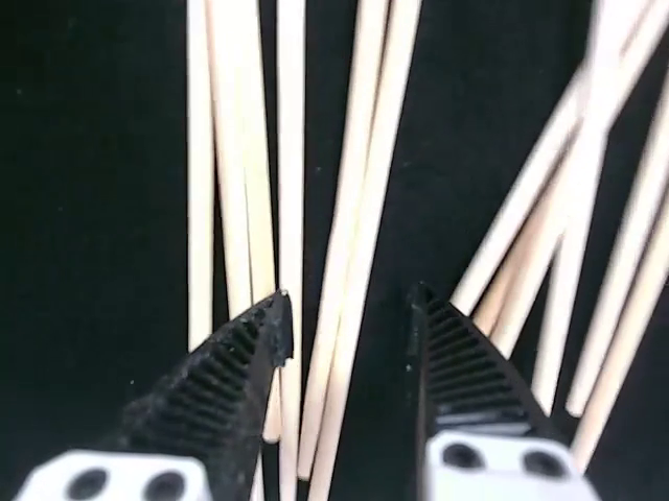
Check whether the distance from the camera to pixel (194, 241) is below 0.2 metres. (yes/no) Yes.
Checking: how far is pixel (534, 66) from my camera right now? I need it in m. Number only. 0.117
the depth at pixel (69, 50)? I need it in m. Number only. 0.106
